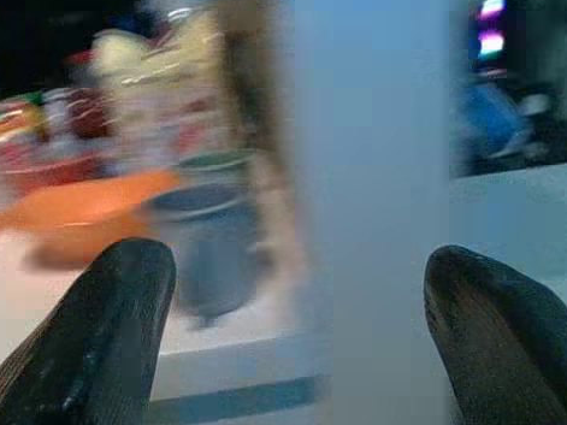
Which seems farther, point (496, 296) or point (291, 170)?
point (291, 170)

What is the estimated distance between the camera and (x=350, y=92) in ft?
0.857

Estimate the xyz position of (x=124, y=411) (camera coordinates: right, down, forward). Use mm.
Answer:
(-24, 29, 71)

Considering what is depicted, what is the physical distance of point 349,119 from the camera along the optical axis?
0.266m

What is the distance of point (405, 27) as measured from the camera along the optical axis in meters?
0.251

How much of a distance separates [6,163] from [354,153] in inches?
23.15

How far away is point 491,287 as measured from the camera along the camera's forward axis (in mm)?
80

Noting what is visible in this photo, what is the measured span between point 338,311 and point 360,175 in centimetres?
8.5

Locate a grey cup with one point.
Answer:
(216, 251)

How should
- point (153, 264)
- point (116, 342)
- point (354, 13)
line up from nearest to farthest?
point (116, 342) → point (153, 264) → point (354, 13)

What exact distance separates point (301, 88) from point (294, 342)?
0.159 meters

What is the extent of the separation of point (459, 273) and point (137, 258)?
58 mm

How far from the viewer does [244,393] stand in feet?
1.033

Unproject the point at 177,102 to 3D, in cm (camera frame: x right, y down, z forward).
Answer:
(-12.9, -13.3, 59.3)

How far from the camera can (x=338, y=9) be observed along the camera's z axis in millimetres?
248

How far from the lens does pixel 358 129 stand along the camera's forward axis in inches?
10.52

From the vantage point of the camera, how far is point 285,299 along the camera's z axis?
1.147 feet

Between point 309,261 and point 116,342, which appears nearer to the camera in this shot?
point 116,342
